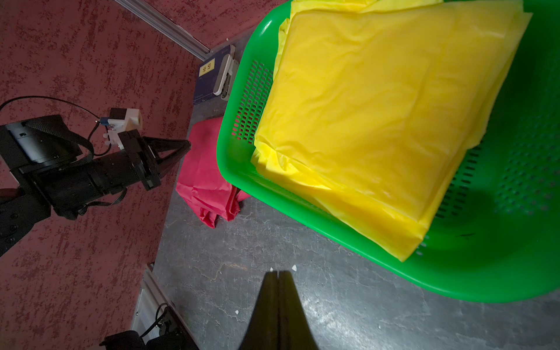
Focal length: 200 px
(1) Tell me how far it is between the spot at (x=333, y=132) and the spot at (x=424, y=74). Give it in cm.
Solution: About 9.3 centimeters.
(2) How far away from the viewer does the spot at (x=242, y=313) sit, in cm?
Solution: About 36.6 centimeters.
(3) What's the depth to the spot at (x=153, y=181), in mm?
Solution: About 363 millimeters.
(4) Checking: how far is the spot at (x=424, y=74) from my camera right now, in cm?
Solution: About 17.8 centimeters.
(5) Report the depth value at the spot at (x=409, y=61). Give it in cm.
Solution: About 19.0 centimeters.
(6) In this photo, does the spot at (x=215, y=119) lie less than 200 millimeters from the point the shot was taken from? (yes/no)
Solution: No.
